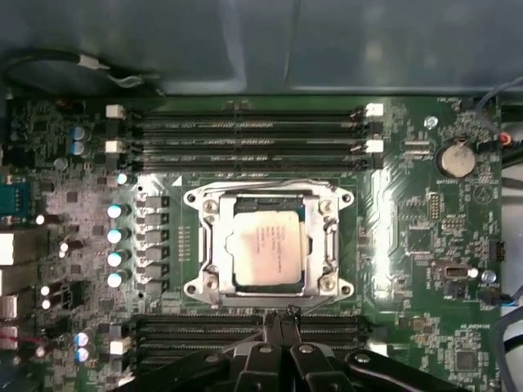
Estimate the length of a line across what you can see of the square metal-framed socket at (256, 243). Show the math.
True size: about 8.4 cm
Edge pixels: (198, 243), (338, 243)
Apparent size = 338 - 198 = 140 px
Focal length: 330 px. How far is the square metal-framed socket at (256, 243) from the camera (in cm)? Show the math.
Distance = focal length * true size / apparent size = 330 * 8.4 / 140 = 19.8 cm
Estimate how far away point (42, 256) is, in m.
0.20
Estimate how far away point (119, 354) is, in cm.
18.3
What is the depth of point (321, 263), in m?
0.19
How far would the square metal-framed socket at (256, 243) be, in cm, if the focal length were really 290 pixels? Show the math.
Distance = focal length * true size / apparent size = 290 * 8.4 / 140 = 17.4 cm
